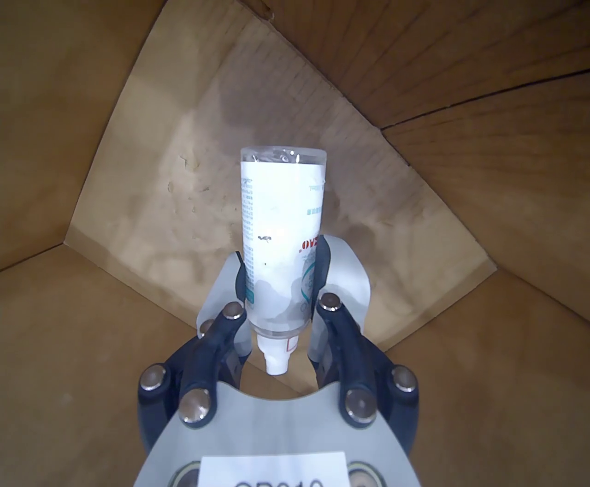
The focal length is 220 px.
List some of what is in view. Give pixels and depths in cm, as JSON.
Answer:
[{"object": "white tube", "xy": [281, 198], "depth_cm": 8.7}, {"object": "box floor", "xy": [193, 193], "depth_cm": 16.0}]

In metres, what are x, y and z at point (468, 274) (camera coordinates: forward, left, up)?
(0.170, -0.146, -0.025)

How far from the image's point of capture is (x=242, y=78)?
131 mm

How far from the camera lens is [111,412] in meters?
0.128

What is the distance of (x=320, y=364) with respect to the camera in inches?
3.43

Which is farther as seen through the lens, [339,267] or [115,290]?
[115,290]

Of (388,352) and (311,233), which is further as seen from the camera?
(388,352)

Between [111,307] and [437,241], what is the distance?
256mm

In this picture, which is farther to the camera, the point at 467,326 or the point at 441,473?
the point at 467,326

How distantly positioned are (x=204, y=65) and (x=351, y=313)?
0.161 meters

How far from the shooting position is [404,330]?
195 mm

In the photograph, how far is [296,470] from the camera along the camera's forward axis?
0.050 meters

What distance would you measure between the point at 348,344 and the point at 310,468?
0.032 metres

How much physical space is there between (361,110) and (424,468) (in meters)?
0.232

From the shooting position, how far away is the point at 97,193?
6.44 inches

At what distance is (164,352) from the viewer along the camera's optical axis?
0.575ft

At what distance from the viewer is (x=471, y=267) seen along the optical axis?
168 millimetres

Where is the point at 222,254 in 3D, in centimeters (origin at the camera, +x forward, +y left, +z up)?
(17.8, 5.0, -1.1)
